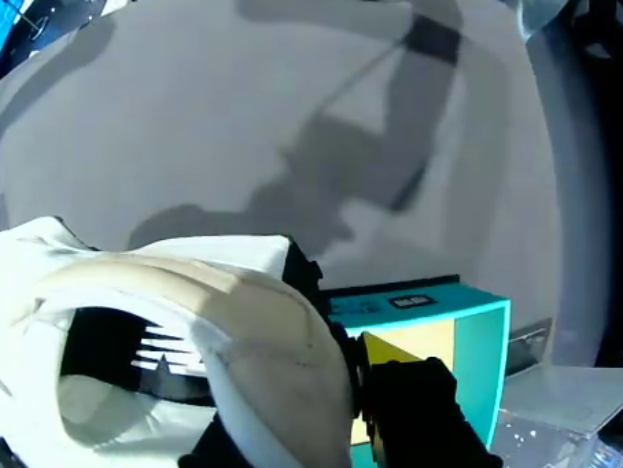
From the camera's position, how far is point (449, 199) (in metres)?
0.424

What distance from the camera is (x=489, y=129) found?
424mm

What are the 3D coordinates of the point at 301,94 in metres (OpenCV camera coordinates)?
(-0.021, -0.215, 0.412)

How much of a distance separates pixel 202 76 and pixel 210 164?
0.156 meters

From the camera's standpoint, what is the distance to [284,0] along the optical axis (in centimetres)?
40.4

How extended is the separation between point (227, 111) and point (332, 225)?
241 millimetres

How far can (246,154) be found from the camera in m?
0.413

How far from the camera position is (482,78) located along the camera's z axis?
16.56 inches

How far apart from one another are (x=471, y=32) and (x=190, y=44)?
542mm

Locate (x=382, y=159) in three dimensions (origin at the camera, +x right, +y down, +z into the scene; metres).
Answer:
(0.105, -0.112, 0.419)

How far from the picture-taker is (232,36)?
40.4cm

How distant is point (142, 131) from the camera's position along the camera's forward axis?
1.330ft

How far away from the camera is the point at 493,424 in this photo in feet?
0.983

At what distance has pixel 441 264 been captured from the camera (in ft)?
1.399

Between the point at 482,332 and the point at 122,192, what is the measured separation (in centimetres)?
59.8

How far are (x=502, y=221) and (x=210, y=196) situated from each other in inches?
19.10

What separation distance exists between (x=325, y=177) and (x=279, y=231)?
0.336ft

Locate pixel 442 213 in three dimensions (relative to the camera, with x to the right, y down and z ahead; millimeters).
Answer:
(205, -32, 425)
